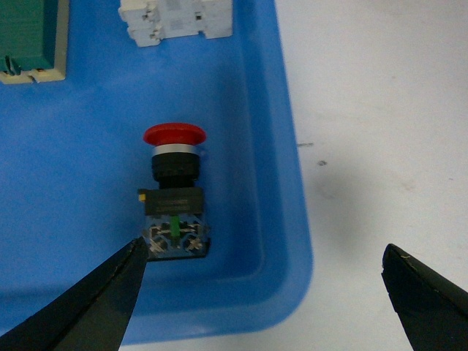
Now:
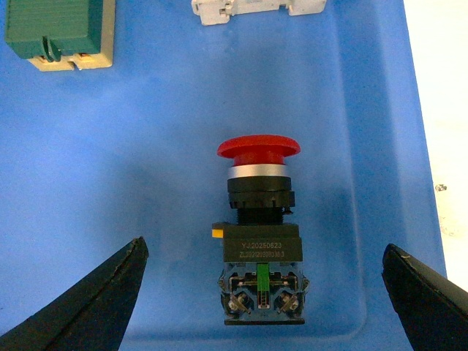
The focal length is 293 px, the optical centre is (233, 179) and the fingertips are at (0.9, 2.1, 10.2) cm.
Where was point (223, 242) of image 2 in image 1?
[145, 202]
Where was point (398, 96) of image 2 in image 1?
[275, 98]
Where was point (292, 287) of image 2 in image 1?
[196, 231]
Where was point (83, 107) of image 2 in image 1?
[41, 111]
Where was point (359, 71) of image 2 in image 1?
[255, 81]
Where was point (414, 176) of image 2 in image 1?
[285, 151]
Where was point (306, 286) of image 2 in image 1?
[206, 231]
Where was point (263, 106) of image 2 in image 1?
[186, 108]
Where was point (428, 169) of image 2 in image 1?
[295, 147]
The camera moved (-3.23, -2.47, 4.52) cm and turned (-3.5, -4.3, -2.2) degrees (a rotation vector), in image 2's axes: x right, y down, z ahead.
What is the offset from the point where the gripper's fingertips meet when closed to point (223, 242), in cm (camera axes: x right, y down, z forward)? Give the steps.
Match in image 1: (145, 202)
Lens distortion: small
Without the rotation = (145, 202) rotated by (3.5, 4.3, 2.2) degrees = (168, 181)
Parallax in y = 181 − 242 = -61 px
Pixels from centre = 181 − 179 = 2 px
Depth = (focal length × move down − pixels from centre × move ahead) ÷ parallax = (293 × (-2.47) − 2 × 4.52) ÷ (-61) = (-723.71 − 9.04) ÷ (-61) = -732.75 ÷ (-61) = 12.0 cm
Right of the camera = (x − centre x) × depth ÷ focal length = (223 − 233) × 12.0 ÷ 293 = -0.4 cm
Down from the camera = (y − centre y) × depth ÷ focal length = (242 − 179) × 12.0 ÷ 293 = 2.6 cm
Offset = (right, down, depth) − fingertips = (-0.4, 2.6, 12.0) − (0.9, 2.1, 10.2) = (-1.3, 0.5, 1.8) cm
Would the fingertips close on that exact spot? maybe
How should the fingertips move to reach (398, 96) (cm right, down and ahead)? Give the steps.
Match in image 1: (275, 98)
Lens distortion: small
Without the rotation = (275, 98) rotated by (3.5, 4.3, 2.2) degrees = (302, 79)
Parallax in x = 302 − 398 = -96 px
Pixels from centre = 302 − 233 = 69 px
Depth = (focal length × move right − pixels from centre × move ahead) ÷ parallax = (293 × (-3.23) − 69 × 4.52) ÷ (-96) = (-946.39 − 311.88) ÷ (-96) = -1258.27 ÷ (-96) = 13.1 cm
Right of the camera ≈ 7.5 cm
Down from the camera ≈ -3.8 cm
Offset = (right, down, depth) − fingertips = (7.5, -3.8, 13.1) − (0.9, 2.1, 10.2) = (6.6, -5.9, 2.9) cm
Would the fingertips close on that exact spot? no
